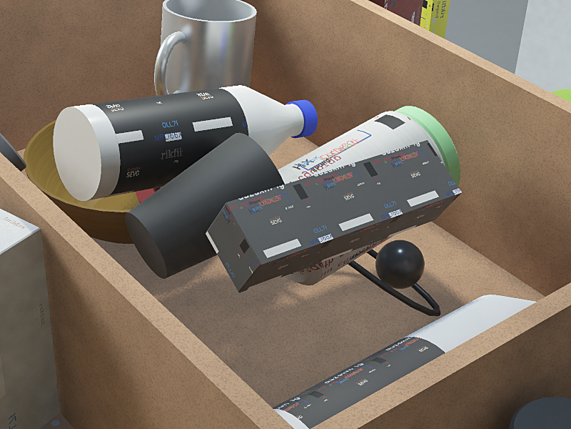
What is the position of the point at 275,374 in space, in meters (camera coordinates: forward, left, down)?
(0.800, 0.008, 0.119)

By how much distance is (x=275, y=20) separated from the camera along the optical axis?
3.487ft

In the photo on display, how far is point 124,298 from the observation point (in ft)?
1.981

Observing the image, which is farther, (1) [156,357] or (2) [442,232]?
(2) [442,232]

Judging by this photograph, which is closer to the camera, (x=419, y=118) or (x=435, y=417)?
(x=435, y=417)

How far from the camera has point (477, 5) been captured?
11.413 feet

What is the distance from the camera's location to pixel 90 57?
1046 mm

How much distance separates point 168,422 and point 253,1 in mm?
578

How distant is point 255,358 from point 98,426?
149mm

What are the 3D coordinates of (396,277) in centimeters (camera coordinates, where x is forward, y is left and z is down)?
(85.4, -8.8, 5.0)

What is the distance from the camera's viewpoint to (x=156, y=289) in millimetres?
876

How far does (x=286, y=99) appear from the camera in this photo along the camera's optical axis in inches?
43.02

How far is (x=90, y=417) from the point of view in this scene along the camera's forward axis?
0.714 metres

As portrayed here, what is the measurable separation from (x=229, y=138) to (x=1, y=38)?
0.322 metres

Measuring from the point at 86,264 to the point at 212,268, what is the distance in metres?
0.277

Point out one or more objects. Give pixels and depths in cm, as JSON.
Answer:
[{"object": "bottle", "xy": [165, 136], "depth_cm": 75.8}, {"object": "mug", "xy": [205, 45], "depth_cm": 93.0}]

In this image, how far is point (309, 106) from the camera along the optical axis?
0.871 meters

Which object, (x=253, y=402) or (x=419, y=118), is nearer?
(x=253, y=402)
